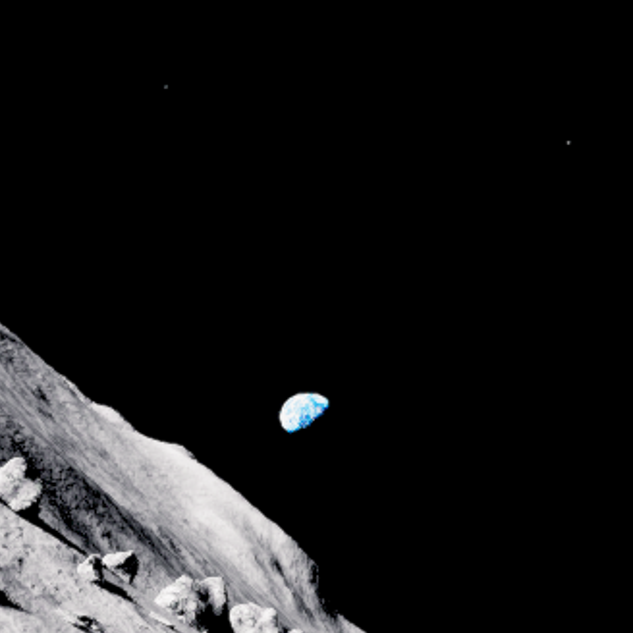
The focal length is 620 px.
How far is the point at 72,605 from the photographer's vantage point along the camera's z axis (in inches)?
1440

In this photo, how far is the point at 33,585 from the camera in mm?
35505

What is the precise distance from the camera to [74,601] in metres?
38.0

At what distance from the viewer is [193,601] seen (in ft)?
219

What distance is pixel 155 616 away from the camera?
49.9m

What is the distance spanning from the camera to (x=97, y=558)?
49.6m

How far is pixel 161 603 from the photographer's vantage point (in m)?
64.1

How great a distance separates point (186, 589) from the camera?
2660 inches
